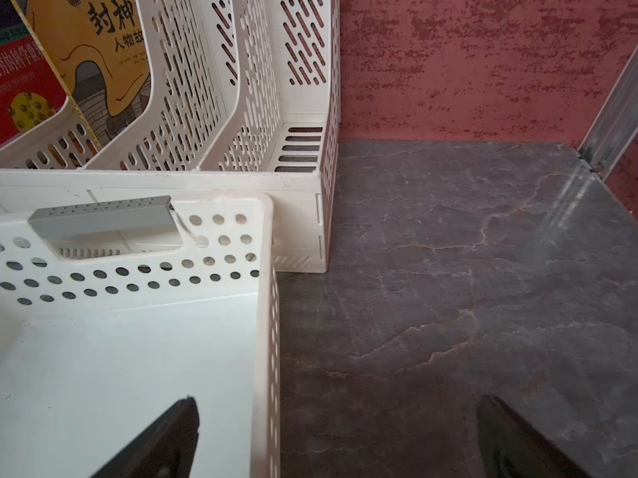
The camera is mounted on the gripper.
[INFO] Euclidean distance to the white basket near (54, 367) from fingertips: 21 centimetres.
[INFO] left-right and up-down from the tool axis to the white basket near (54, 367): 19 centimetres left, then 7 centimetres down.
